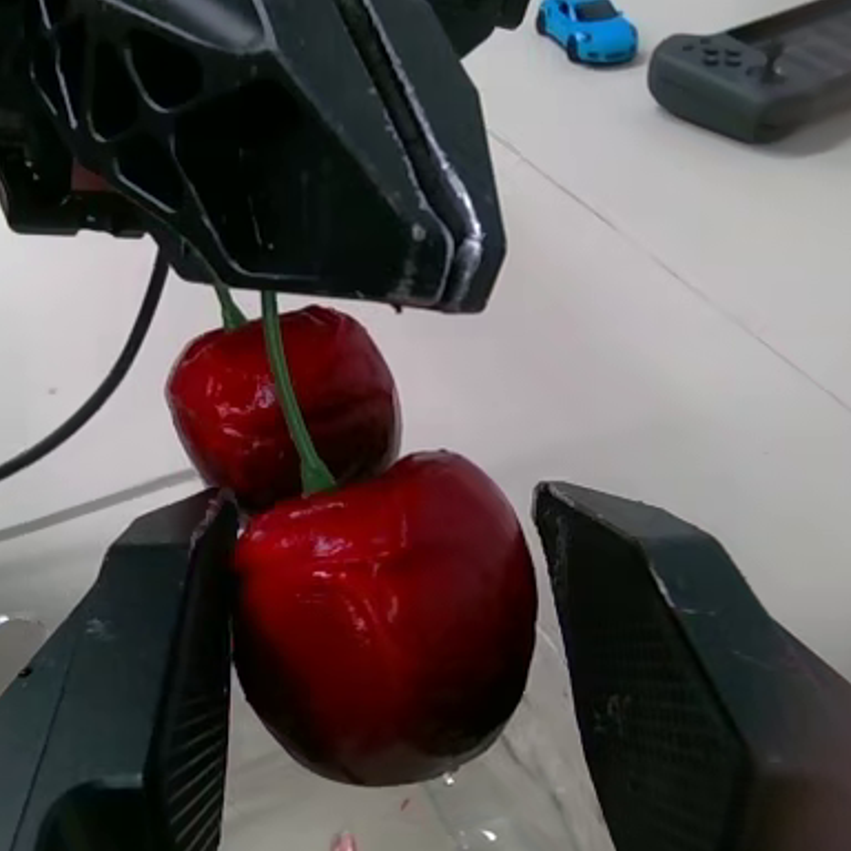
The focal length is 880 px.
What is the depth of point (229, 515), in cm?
8.7
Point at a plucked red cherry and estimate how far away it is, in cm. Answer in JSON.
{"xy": [386, 599], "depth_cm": 7.6}
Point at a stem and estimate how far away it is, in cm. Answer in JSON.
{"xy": [318, 477], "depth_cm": 9.1}
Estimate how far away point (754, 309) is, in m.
0.37
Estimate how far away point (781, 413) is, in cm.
32.1
